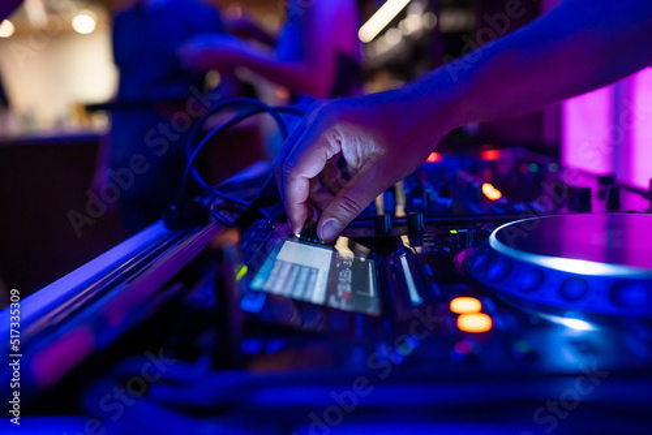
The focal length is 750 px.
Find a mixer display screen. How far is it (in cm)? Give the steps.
Position in the image: (320, 278)
Edges: (264, 265), (377, 291)
Apparent size = sqrt((377 - 264)^2 + (291 - 265)^2) = 116 px
Physical size: about 10.5 cm
Depth = focal length * physical size / apparent size = 750 * 10.5 / 116 = 67.9 cm
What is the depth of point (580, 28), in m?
0.734
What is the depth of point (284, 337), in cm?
58.0
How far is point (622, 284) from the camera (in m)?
0.588
